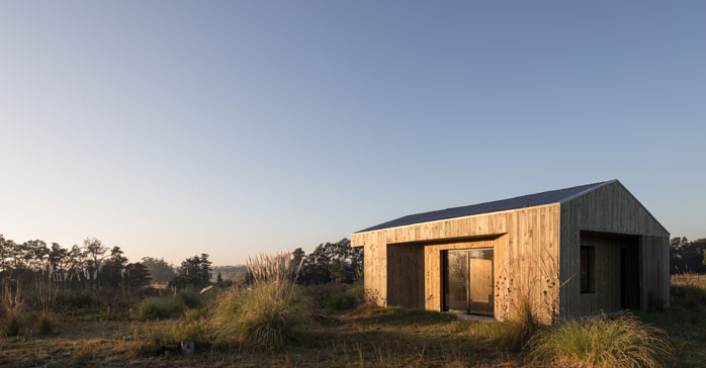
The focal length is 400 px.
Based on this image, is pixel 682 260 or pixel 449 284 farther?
pixel 682 260

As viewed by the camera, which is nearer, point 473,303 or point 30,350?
point 30,350

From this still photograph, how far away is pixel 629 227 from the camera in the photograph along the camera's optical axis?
970 centimetres

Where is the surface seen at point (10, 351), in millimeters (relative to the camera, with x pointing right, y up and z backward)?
(-5531, -2704, -6406)

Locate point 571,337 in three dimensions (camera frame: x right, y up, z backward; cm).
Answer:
(284, -199, -515)

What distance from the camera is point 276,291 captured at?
656cm

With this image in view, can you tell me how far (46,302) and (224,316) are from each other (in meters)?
7.86

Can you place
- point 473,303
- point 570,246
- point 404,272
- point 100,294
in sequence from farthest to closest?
point 100,294 > point 404,272 > point 473,303 > point 570,246

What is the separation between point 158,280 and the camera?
41.2 m

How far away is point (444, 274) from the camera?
10.9 metres

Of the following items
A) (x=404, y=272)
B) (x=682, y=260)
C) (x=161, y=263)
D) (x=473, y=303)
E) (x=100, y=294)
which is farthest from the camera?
(x=161, y=263)

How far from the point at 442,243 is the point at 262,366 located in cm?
678

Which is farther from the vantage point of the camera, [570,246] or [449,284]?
[449,284]

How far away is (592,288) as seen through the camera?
10.1 metres

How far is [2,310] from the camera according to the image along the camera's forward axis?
8.91 m

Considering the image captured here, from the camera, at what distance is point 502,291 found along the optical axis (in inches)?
346

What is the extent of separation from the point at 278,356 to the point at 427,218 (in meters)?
6.96

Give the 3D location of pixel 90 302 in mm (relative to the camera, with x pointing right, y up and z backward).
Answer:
(-8335, -3774, -12594)

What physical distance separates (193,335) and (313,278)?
19.4 metres

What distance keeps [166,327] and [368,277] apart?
234 inches

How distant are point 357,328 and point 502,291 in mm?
3300

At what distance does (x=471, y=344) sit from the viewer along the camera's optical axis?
6695mm

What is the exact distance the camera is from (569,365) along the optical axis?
5.05 m
